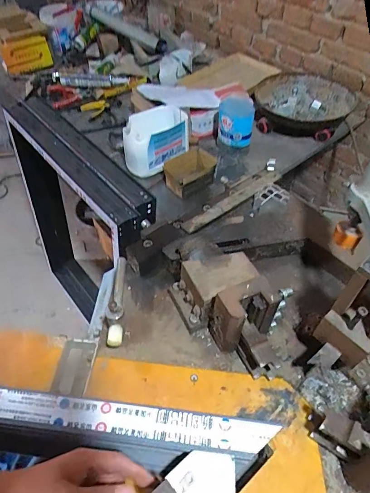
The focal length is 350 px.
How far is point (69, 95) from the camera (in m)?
1.399
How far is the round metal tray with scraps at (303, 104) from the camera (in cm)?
121.8
